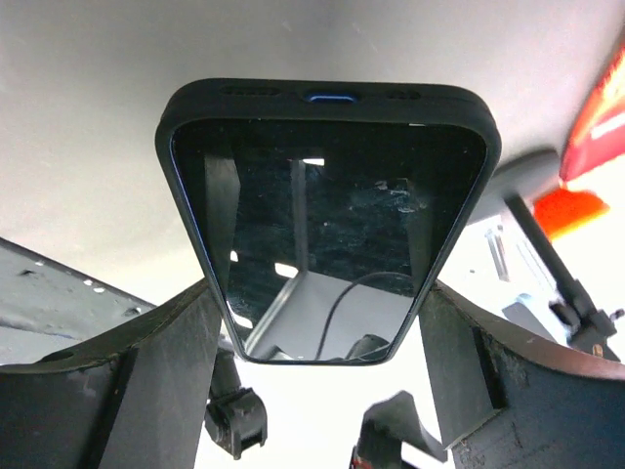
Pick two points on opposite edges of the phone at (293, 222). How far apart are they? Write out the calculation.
True size ≈ 7.3 cm
Endpoints: (182, 219), (461, 227)
Size in the image = sqrt((461 - 182)^2 + (227 - 219)^2) = 279 px
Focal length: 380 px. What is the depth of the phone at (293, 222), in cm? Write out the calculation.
Distance from the camera = focal length * true size / size in the image = 380 * 7.3 / 279 = 9.9 cm
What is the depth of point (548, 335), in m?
0.32
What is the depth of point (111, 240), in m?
0.21
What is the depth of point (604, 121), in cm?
31.6
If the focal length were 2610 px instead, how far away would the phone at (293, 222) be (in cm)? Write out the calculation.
Distance from the camera = focal length * true size / size in the image = 2610 * 7.3 / 279 = 68.3 cm
